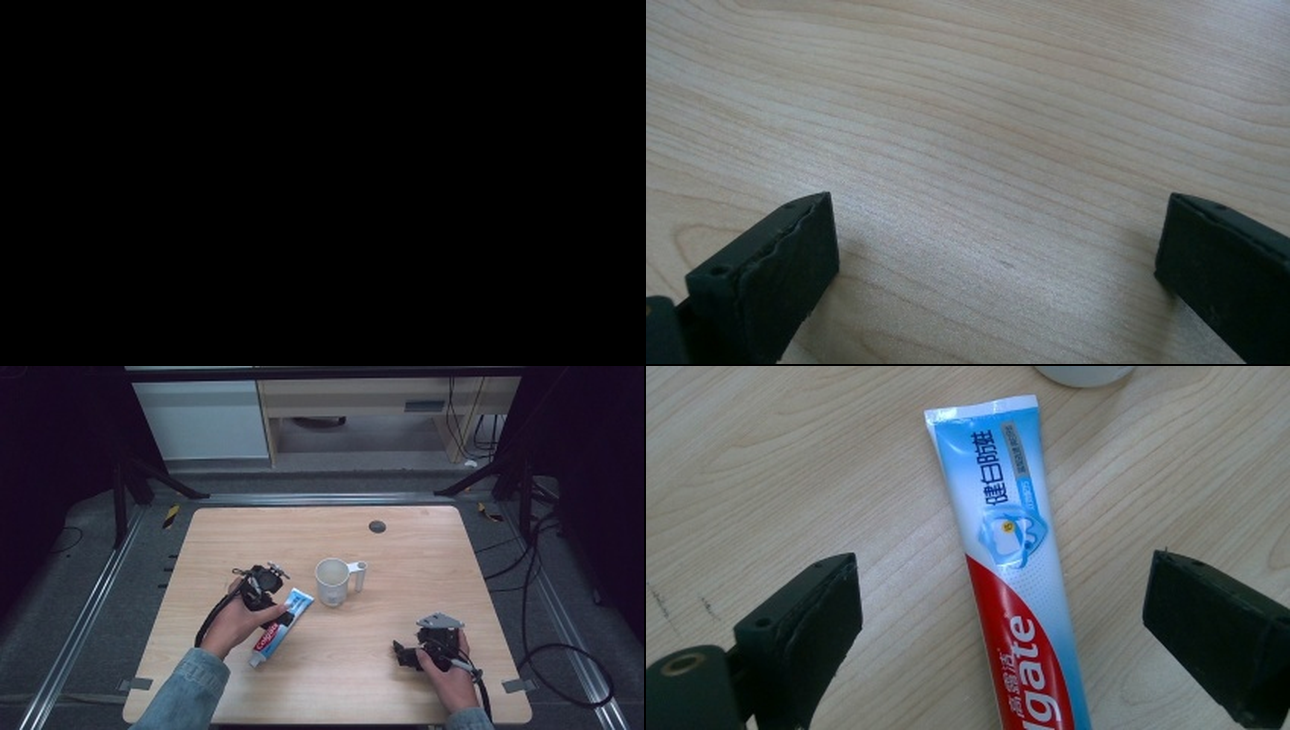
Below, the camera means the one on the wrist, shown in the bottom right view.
The surface at x=978, y=404: more than 10 cm from the lens or not? yes
Which object lies further away from the lens, the surface at x=1260, y=709 or the tube at x=1017, y=571? Measured from the camera, the farther of the surface at x=1260, y=709 and the tube at x=1017, y=571 is the tube at x=1017, y=571.
Which is farther from the spot the photo was taken from, the surface at x=944, y=676 or the surface at x=1219, y=601? Out of the surface at x=944, y=676 and the surface at x=1219, y=601, the one further from the camera is the surface at x=944, y=676.
Say whether the surface at x=1182, y=608 is located less than 16 cm from the camera that shot this. yes
How far from the surface at x=816, y=590 is the tube at x=1017, y=571, in cm? As the crow flies, the tube at x=1017, y=571 to the surface at x=816, y=590 is 8.8 cm.
Which is the more faraway one, the surface at x=816, y=590 or the surface at x=1043, y=459? Of the surface at x=816, y=590 and the surface at x=1043, y=459, the camera is farther from the surface at x=1043, y=459.
How far is the surface at x=1219, y=601 to the surface at x=1182, y=608, in cm? The surface at x=1182, y=608 lies at a distance from the surface at x=1219, y=601 of about 1.2 cm.
